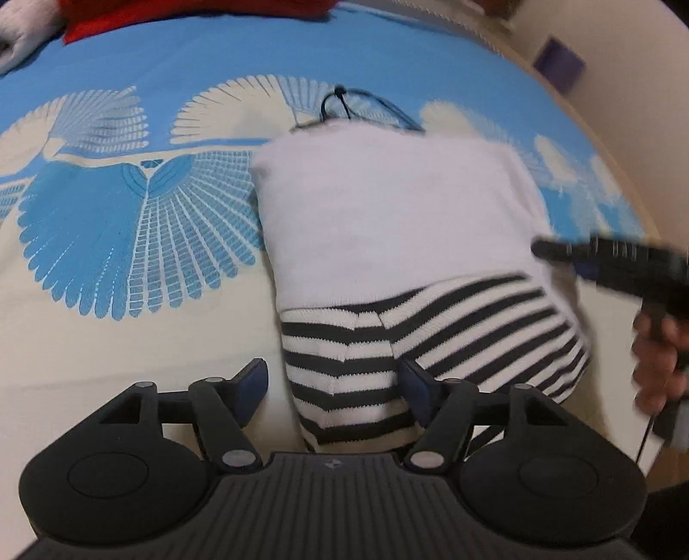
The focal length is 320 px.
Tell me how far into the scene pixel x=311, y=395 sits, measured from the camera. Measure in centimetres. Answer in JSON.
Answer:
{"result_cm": 14.4}
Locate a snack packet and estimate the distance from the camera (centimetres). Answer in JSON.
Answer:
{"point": null, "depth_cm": null}
